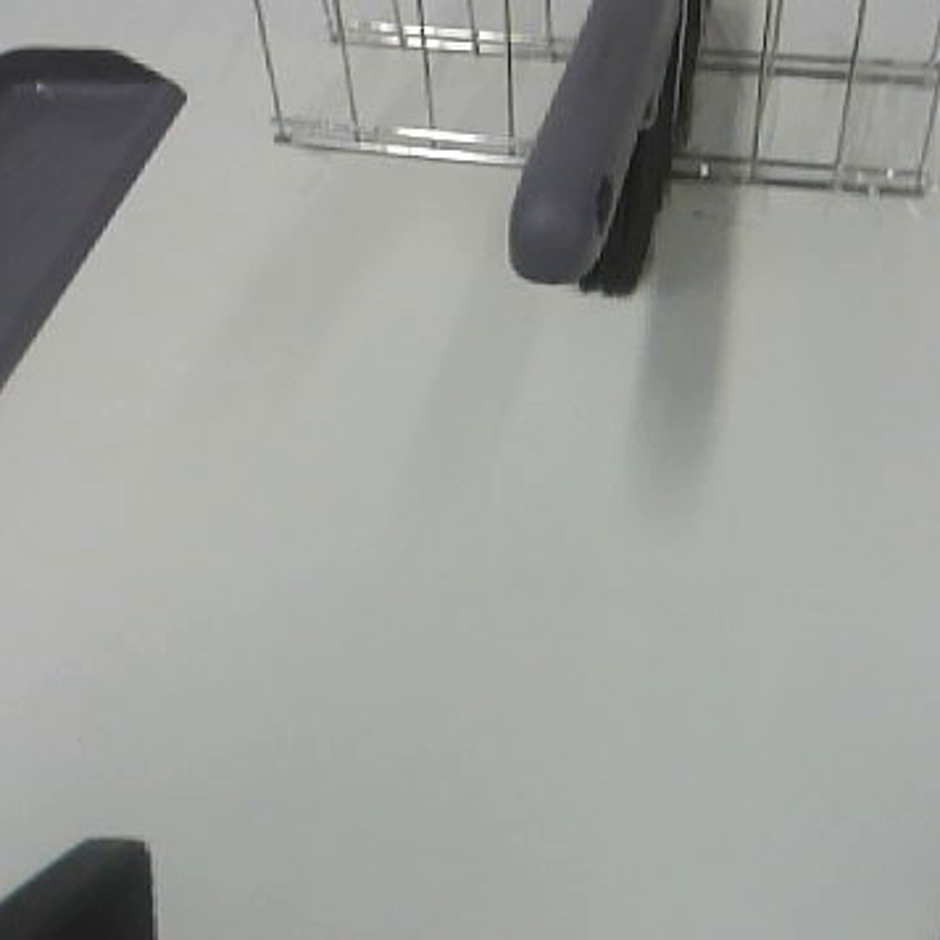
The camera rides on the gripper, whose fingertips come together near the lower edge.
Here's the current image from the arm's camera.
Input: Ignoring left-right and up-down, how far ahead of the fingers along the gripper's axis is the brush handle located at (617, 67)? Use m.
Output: 0.347 m.
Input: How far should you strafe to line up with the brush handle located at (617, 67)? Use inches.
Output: 1.2 in right.
